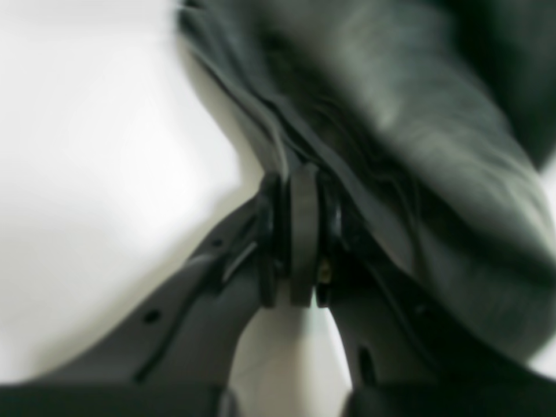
**Question:** What's the distance to pixel x=186, y=297 from the camera position?
**Answer:** approximately 2.6 inches

**Question:** Please report the distance between the lens and pixel x=491, y=373.
**Answer:** approximately 1.9 inches

**Question:** what depth is pixel x=36, y=241 at
**Answer:** approximately 4.6 inches

